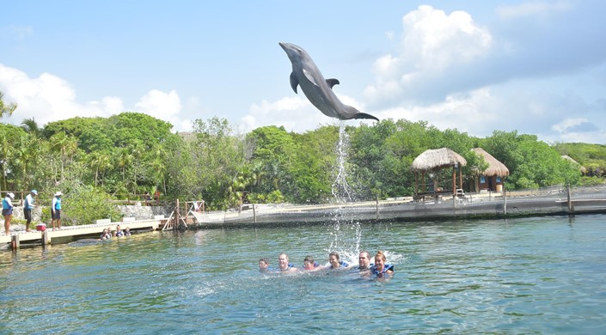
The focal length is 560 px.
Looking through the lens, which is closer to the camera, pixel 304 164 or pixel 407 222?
pixel 407 222

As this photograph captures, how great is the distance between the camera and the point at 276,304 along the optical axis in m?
10.7

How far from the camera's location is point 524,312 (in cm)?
918

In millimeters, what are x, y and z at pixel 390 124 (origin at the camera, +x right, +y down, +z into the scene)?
(8119, -4020, 51625)

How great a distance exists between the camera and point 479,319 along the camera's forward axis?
29.1ft

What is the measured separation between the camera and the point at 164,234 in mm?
32250

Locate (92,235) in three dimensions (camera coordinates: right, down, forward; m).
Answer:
(-11.85, 3.85, 31.38)

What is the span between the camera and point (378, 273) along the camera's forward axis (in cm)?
1288

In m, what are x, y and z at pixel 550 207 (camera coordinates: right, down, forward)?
(12.39, 2.00, 27.91)

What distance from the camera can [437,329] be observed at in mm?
8398

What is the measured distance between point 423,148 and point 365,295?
3747cm

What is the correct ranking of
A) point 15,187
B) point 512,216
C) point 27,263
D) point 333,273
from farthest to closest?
point 15,187 → point 512,216 → point 27,263 → point 333,273

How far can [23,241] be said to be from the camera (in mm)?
26453

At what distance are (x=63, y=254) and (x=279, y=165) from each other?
28.8 m

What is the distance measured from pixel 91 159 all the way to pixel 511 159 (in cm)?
3732

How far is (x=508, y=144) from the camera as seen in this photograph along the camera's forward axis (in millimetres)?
52812

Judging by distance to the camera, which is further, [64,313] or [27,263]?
[27,263]

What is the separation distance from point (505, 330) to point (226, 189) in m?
39.9

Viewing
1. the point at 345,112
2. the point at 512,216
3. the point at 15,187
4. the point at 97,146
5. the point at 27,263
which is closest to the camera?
the point at 345,112

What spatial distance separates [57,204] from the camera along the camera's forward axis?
2709 cm

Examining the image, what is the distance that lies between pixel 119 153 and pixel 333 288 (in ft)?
125

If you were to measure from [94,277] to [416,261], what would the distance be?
9.03m

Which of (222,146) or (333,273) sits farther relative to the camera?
(222,146)
